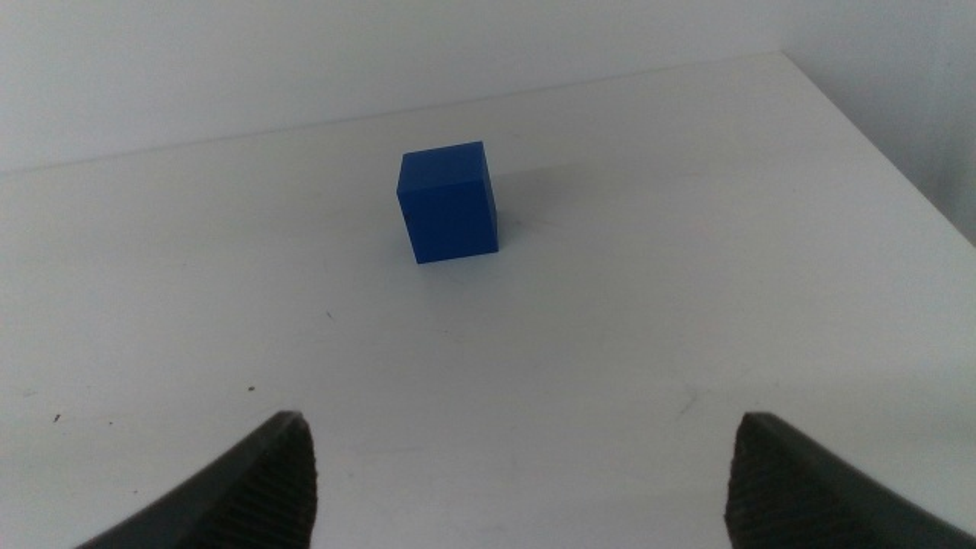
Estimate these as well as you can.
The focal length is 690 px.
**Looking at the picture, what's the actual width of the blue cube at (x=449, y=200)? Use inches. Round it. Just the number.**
2

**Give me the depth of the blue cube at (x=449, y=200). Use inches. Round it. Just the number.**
16

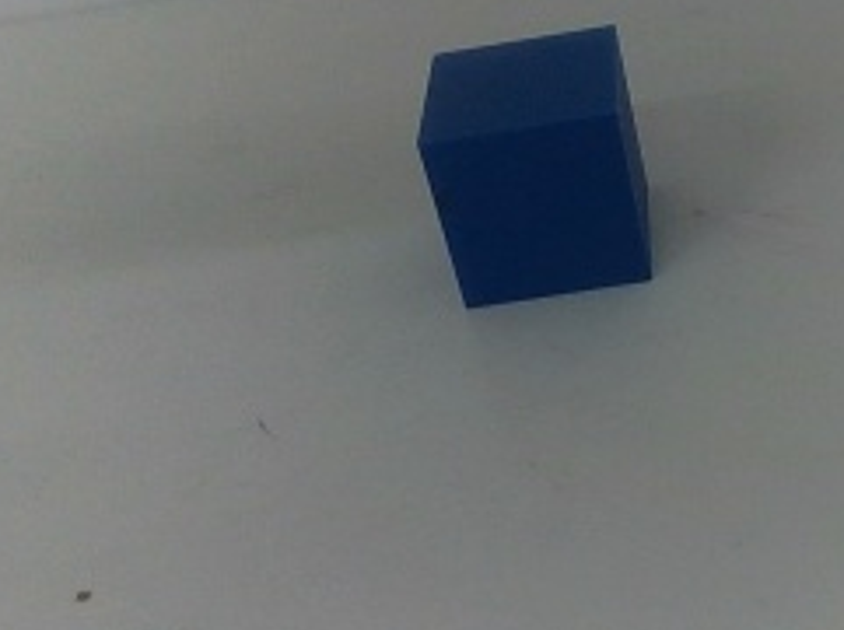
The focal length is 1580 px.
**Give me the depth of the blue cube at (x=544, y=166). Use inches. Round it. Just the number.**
16

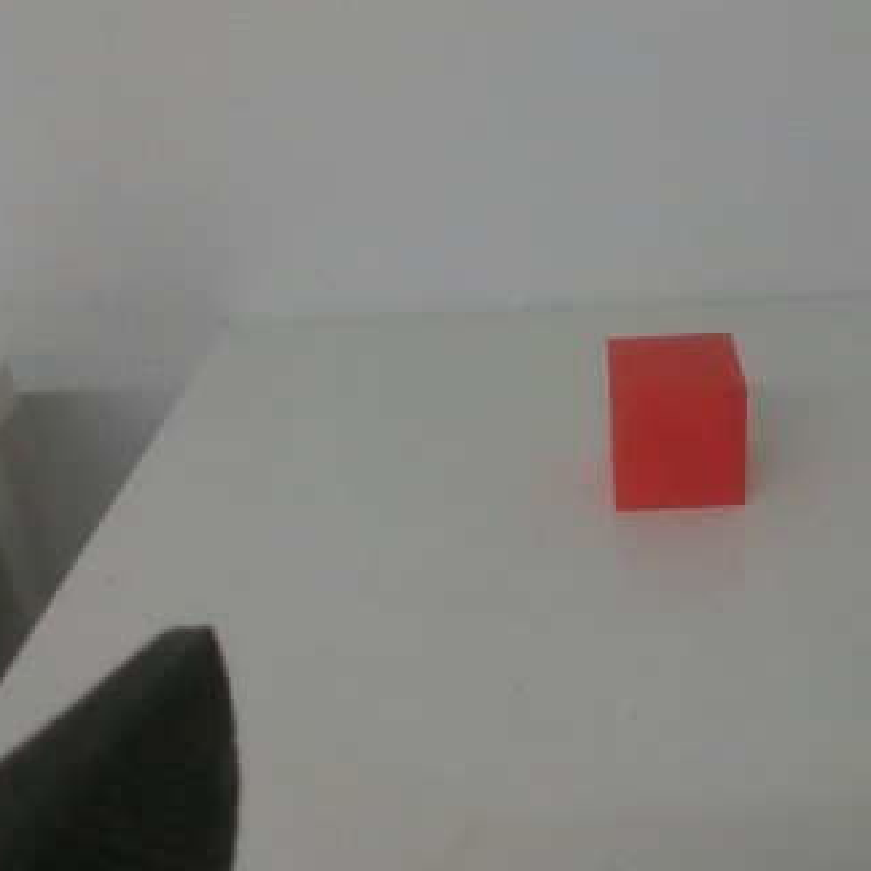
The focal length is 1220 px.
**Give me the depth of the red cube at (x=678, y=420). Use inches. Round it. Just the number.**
18

